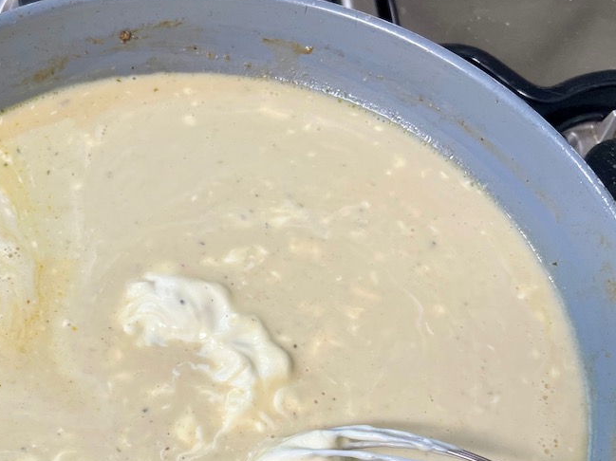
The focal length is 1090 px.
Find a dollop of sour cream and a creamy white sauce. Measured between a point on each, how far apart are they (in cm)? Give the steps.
Dollop of sour cream: pixel (211, 335), depth ≈ 37.0 cm
Creamy white sauce: pixel (153, 416), depth ≈ 36.0 cm
Offset across the image ≈ 3.3 cm
Depth offset = 37.0 − 36.0 = 1.0 cm
Straight-line distance = √(offset across the image² + depth offset²) = √(3.3² + 1.0²) = 3.4 cm
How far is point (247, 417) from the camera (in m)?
0.358
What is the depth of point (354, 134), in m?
0.415
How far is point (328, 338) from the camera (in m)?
0.374
